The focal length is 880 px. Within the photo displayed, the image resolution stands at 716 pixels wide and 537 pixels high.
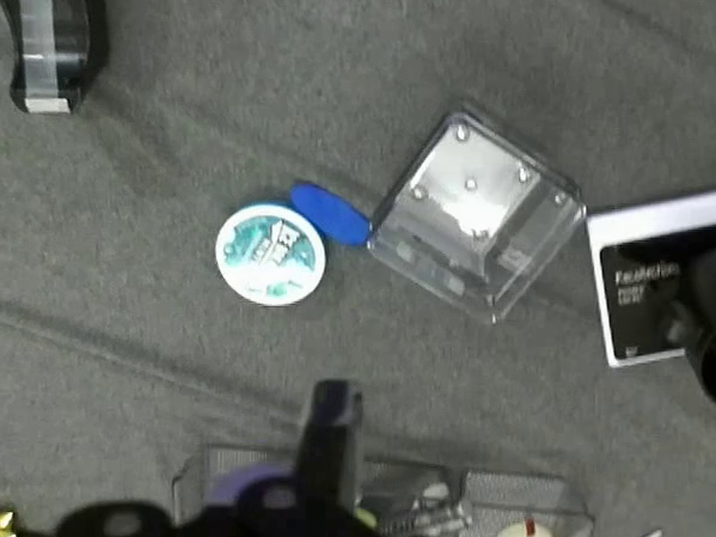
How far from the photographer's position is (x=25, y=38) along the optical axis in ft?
1.798

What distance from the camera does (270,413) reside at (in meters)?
0.726

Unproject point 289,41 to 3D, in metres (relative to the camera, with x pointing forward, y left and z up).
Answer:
(0.592, 0.043, 0.148)

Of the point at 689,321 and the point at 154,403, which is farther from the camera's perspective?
the point at 154,403

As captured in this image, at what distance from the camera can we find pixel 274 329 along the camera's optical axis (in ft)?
2.262

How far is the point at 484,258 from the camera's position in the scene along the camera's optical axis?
0.647 meters

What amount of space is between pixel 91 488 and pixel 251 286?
266 mm

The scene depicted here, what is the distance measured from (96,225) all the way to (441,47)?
0.925ft

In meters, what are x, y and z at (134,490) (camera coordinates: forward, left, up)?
(0.772, 0.193, -0.194)

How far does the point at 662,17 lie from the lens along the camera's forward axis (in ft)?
1.839

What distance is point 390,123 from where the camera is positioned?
60.9 centimetres

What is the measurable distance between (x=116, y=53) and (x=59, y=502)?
1.319 feet

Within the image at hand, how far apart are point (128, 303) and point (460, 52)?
0.315m

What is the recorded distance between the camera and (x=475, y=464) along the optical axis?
0.734 m

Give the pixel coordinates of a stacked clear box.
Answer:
(476, 211)

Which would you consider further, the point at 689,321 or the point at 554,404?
the point at 554,404

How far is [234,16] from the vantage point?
58.8cm

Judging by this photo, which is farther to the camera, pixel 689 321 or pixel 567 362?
pixel 567 362
